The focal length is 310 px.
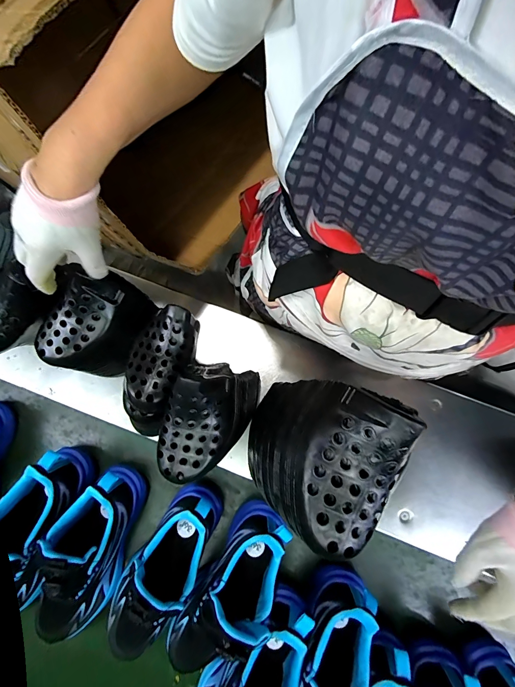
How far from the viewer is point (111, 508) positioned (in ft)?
1.345

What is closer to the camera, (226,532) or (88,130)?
(88,130)

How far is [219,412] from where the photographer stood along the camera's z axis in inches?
13.19

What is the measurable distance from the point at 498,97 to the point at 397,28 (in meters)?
0.043

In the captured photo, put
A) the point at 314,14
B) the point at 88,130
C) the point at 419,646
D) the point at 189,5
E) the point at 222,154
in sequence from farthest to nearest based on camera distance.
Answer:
the point at 222,154
the point at 419,646
the point at 88,130
the point at 189,5
the point at 314,14

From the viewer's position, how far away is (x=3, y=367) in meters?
0.520

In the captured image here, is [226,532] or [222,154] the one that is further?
[222,154]

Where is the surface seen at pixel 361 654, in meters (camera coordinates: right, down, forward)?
(0.132, 0.392, 0.397)

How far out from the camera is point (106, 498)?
404 millimetres

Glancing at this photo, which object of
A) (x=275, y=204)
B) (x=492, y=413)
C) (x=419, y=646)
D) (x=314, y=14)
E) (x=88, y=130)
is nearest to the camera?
(x=314, y=14)

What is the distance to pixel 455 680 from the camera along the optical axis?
0.400 meters

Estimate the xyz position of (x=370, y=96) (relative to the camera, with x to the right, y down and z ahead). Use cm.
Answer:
(4.6, -10.0, 12.8)

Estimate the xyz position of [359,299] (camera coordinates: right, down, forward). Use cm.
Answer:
(9.0, -3.9, 28.0)

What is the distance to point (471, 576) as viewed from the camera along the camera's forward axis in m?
0.322

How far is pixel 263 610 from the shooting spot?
0.387 m

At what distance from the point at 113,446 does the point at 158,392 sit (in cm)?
24.2

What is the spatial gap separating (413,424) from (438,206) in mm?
170

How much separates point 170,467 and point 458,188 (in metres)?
0.325

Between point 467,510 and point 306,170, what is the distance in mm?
549

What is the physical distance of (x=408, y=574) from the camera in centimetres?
47.6

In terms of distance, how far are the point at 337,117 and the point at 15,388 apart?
61.5cm

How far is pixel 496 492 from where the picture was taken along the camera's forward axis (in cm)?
48.5

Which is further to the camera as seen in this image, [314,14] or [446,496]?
[446,496]
